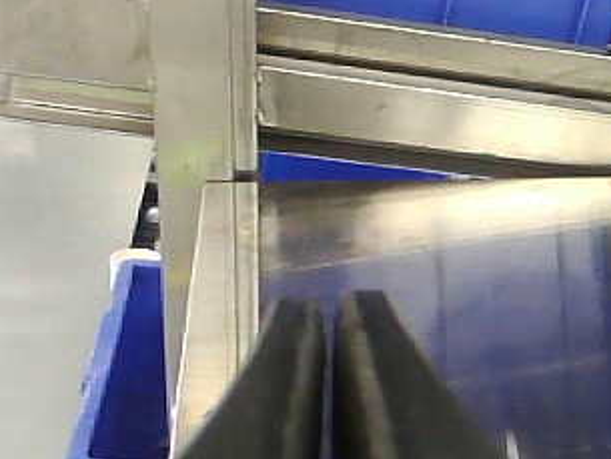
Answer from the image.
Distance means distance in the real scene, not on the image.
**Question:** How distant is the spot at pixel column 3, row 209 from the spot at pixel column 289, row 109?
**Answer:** 189.9 centimetres.

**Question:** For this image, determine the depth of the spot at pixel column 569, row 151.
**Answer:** 65.6 centimetres.

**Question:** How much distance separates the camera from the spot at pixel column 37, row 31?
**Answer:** 63.4 centimetres.

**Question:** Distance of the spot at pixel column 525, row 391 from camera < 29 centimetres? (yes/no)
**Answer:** No.

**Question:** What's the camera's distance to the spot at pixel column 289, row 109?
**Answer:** 63.0 centimetres.

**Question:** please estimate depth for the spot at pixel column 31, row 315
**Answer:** 197.2 centimetres.

